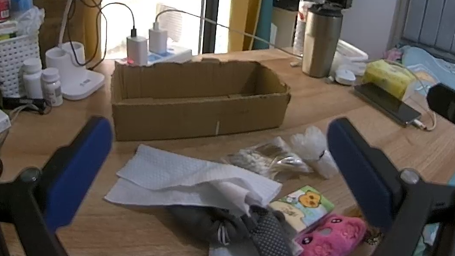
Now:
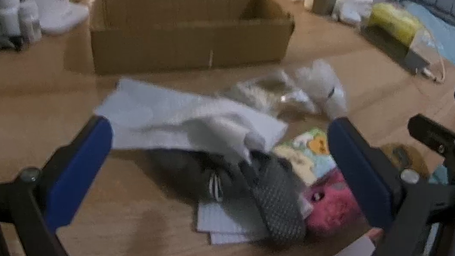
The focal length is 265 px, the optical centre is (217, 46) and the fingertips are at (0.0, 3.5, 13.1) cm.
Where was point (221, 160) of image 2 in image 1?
[226, 214]
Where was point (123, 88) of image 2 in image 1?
[142, 154]
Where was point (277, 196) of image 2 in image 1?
[272, 241]
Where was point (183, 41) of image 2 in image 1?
[193, 114]
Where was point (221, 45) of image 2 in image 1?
[226, 115]
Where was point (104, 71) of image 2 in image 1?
[124, 138]
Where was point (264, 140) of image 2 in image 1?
[261, 198]
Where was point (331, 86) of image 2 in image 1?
[322, 149]
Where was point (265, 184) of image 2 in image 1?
[262, 232]
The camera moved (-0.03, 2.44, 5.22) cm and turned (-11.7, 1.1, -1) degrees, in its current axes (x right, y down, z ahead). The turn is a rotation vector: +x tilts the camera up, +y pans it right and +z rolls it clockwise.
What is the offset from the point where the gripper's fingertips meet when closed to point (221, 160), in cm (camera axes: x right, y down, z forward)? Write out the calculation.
In image 1: (226, 214)
Lens distortion: too large to triangulate
Depth by eye ≈ 18.6 cm
Right of the camera ≈ 0.3 cm
Down from the camera ≈ 8.5 cm
From the fingertips = (right, down, depth) − fingertips = (0.3, 8.5, 18.6) − (0.0, 3.5, 13.1) = (0.3, 5.0, 5.5) cm
Between the fingers? no
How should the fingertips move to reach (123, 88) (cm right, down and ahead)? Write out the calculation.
In image 1: (142, 154)
Lens distortion: too large to triangulate
Depth by eye ≈ 28.1 cm
Right of the camera ≈ -10.5 cm
Down from the camera ≈ 4.7 cm
From the fingertips = (right, down, depth) − fingertips = (-10.5, 4.7, 28.1) − (0.0, 3.5, 13.1) = (-10.5, 1.2, 15.0) cm
Between the fingers? no
